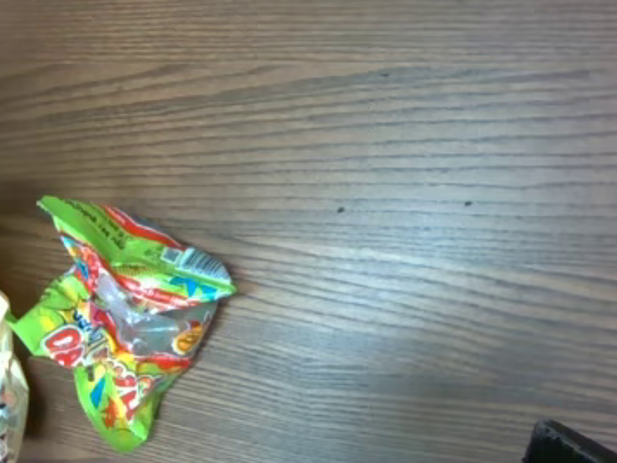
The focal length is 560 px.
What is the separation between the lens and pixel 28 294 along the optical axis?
402mm

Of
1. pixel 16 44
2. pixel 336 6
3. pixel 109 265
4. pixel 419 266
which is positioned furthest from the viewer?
pixel 16 44

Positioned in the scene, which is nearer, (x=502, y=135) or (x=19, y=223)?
(x=502, y=135)

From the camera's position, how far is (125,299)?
13.00 inches

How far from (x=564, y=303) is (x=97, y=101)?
344 mm

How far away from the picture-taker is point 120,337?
13.01 inches

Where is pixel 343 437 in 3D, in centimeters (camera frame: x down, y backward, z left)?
(12.9, -35.1, -2.1)

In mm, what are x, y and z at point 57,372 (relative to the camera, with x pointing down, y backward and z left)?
(103, -391, 183)

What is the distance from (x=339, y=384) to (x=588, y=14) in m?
0.271

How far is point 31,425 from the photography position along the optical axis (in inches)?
15.43

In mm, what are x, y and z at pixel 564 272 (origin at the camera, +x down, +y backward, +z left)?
(24, -341, -148)

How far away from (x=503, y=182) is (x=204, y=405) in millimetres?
238

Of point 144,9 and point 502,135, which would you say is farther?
point 144,9

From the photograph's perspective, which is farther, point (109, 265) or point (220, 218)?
point (220, 218)

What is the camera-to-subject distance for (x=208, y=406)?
36.8 centimetres

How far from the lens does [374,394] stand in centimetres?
35.1

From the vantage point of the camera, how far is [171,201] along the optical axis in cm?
38.9

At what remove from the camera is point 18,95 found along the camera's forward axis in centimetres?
42.4

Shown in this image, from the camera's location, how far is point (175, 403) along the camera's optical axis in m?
0.372

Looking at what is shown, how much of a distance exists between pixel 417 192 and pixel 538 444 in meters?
0.275

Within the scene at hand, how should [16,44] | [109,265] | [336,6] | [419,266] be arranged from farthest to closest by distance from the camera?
[16,44], [336,6], [419,266], [109,265]

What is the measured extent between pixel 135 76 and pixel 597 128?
308 millimetres

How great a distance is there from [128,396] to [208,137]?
182mm
